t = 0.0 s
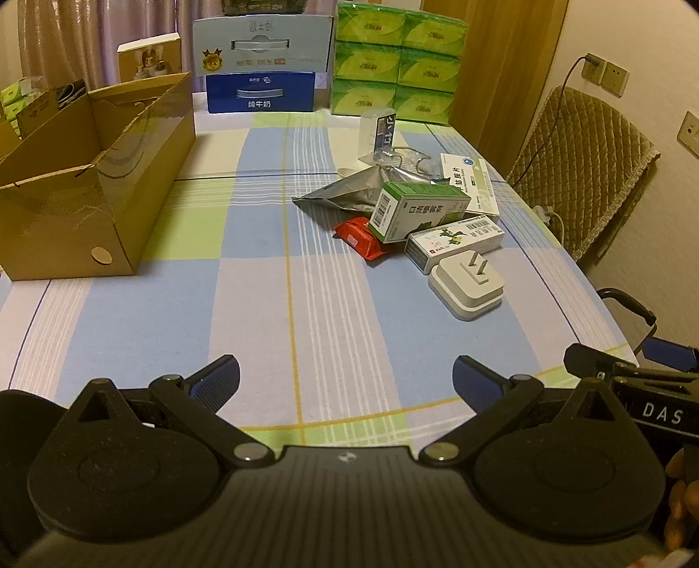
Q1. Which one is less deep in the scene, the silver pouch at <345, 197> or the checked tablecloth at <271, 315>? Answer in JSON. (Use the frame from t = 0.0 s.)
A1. {"estimate": "checked tablecloth"}

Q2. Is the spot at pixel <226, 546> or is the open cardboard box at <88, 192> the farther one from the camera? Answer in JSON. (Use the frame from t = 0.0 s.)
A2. {"estimate": "open cardboard box at <88, 192>"}

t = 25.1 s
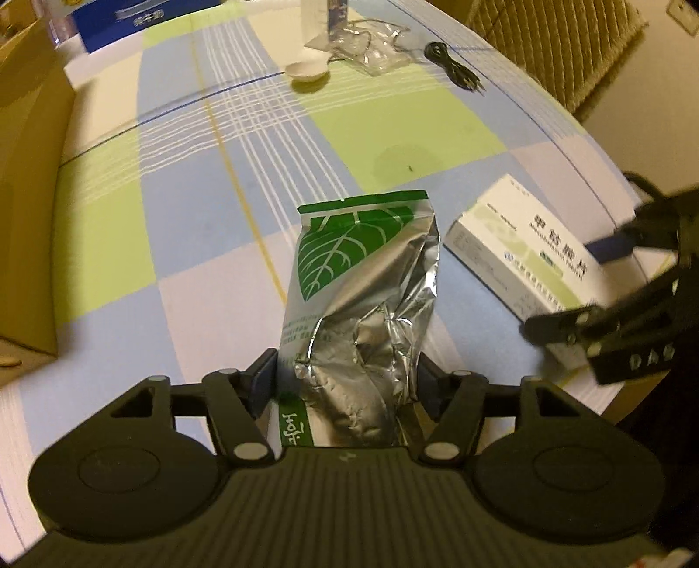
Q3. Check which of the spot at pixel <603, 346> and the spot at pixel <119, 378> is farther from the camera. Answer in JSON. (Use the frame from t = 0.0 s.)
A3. {"estimate": "spot at pixel <603, 346>"}

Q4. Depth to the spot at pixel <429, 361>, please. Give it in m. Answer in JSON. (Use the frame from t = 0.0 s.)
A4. {"estimate_m": 0.264}

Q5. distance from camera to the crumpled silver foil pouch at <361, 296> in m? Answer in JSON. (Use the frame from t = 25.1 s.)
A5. {"estimate_m": 0.133}

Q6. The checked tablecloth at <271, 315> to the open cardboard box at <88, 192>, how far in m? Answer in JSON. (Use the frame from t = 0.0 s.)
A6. {"estimate_m": 0.199}

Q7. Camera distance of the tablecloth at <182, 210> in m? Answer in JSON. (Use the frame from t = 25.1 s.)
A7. {"estimate_m": 0.198}

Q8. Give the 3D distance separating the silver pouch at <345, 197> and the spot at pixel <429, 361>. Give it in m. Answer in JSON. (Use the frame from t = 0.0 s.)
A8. {"estimate_m": 0.193}

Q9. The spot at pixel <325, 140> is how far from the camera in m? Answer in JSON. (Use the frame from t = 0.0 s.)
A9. {"estimate_m": 0.531}

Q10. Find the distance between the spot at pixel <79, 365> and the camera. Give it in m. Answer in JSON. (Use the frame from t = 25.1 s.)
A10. {"estimate_m": 0.150}

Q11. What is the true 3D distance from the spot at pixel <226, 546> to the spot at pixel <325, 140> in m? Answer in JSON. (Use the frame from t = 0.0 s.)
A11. {"estimate_m": 0.570}

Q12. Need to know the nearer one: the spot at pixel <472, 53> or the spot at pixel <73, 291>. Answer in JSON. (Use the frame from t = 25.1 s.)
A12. {"estimate": "spot at pixel <73, 291>"}

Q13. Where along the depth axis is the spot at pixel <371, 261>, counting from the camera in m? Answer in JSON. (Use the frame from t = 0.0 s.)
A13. {"estimate_m": 0.339}

